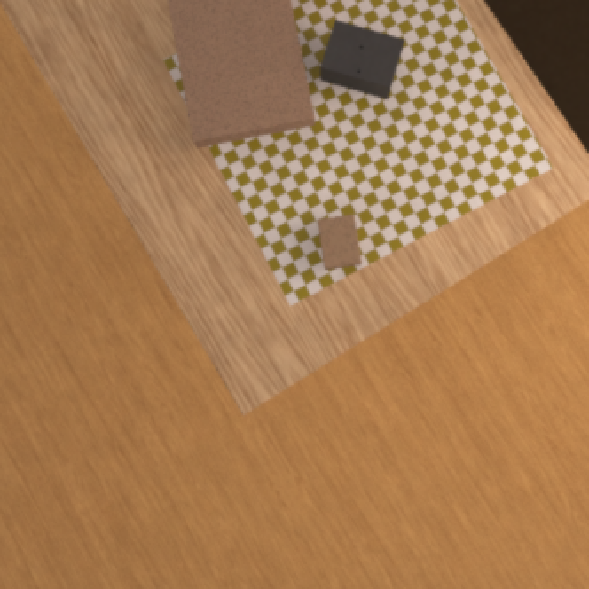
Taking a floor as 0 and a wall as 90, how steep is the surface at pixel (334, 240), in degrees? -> 0
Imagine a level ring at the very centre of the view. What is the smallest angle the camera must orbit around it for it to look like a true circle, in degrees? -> 4
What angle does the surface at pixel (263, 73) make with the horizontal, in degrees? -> 0
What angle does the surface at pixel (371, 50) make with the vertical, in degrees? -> 89
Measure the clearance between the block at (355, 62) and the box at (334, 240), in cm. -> 18.7
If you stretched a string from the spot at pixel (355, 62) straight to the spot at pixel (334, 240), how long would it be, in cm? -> 25.7
